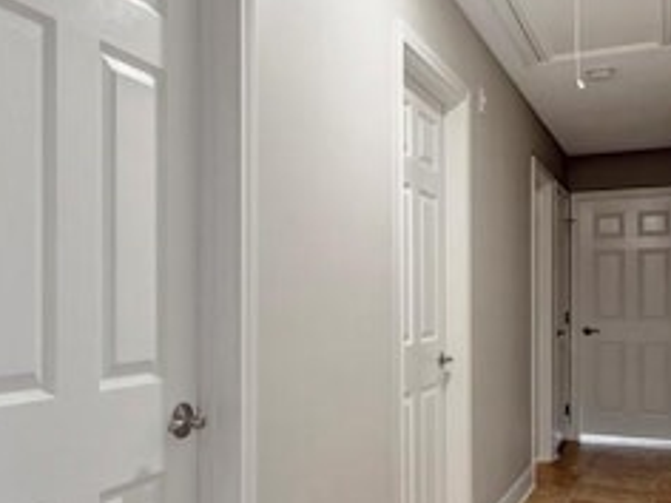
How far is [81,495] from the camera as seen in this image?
1.29 m

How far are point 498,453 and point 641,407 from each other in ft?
10.1

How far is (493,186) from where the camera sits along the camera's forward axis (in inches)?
153

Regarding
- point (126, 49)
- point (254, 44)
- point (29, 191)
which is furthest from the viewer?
point (254, 44)

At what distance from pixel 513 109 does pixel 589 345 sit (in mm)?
2971

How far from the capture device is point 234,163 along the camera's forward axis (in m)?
1.63

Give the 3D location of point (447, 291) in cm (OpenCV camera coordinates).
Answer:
(46, 18, 334)

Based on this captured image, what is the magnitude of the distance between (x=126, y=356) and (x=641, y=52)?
347cm

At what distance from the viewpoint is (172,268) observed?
61.8 inches

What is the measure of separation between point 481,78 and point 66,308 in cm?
283

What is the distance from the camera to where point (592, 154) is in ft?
22.1

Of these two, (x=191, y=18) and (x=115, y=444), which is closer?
(x=115, y=444)

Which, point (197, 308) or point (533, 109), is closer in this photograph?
point (197, 308)

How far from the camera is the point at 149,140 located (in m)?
1.51

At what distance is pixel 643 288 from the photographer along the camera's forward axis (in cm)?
649

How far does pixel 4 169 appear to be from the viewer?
1.16 metres

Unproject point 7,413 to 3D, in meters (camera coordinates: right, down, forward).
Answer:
(-0.49, 0.24, 1.14)

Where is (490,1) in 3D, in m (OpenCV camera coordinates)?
(0.63, -1.02, 3.38)

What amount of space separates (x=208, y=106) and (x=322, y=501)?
1.04 meters

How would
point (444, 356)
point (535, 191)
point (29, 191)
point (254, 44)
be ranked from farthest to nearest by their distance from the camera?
point (535, 191), point (444, 356), point (254, 44), point (29, 191)

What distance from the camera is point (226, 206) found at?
1631 mm

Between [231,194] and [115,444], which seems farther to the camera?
[231,194]

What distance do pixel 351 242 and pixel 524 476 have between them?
9.18 feet
